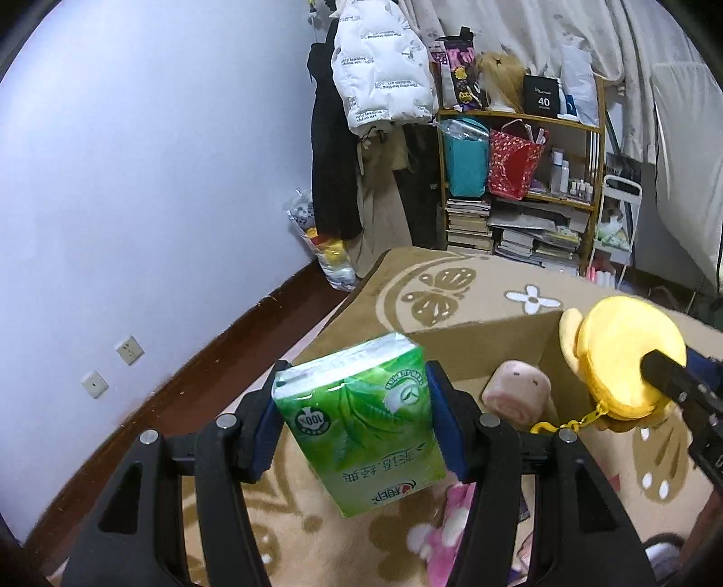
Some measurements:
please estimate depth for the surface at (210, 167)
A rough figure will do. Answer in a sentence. The surface at (210, 167) appears at a camera distance of 83 cm.
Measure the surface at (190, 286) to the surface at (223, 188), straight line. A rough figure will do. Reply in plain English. Straight-line distance, the surface at (190, 286) to the surface at (223, 188): 39 cm.
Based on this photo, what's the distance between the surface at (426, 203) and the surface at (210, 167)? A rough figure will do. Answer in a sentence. The straight-line distance between the surface at (426, 203) and the surface at (210, 167) is 91 cm.
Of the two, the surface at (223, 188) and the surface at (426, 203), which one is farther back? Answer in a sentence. Of the two, the surface at (223, 188) and the surface at (426, 203), the farther is the surface at (426, 203).
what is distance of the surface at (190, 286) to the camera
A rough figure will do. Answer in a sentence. The estimated depth of the surface at (190, 286) from the camera is 90 cm.
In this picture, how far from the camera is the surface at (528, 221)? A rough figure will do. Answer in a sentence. The camera is separated from the surface at (528, 221) by 99 cm.
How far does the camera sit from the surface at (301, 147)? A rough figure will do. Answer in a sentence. Along the camera's viewing axis, the surface at (301, 147) is 112 cm out.
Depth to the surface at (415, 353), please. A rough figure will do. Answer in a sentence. The z-distance from the camera to the surface at (415, 353) is 9 cm.
